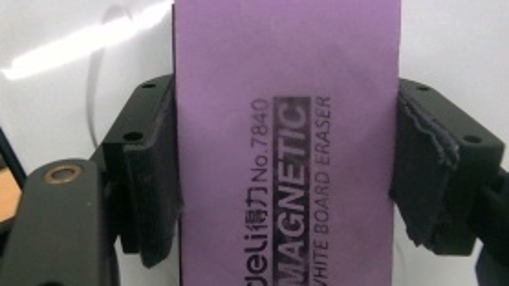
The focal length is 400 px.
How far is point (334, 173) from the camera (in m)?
0.10
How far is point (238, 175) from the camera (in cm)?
9.8
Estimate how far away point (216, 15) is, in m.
0.09
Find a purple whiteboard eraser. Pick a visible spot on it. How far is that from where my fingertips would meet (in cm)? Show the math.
Where the fingertips would meet: at (274, 127), depth ≈ 10.8 cm
Purple whiteboard eraser: at (286, 11), depth ≈ 9.2 cm
Forward = object depth - fingertip depth = 9.2 - 10.8 = -1.6 cm
Right of the fingertips ≈ 0.2 cm
Down from the fingertips ≈ -2.6 cm
Straight-line distance = sqrt(forward^2 + right^2 + down^2) = sqrt((-1.6)^2 + 0.2^2 + (-2.6)^2) = 3.1 cm
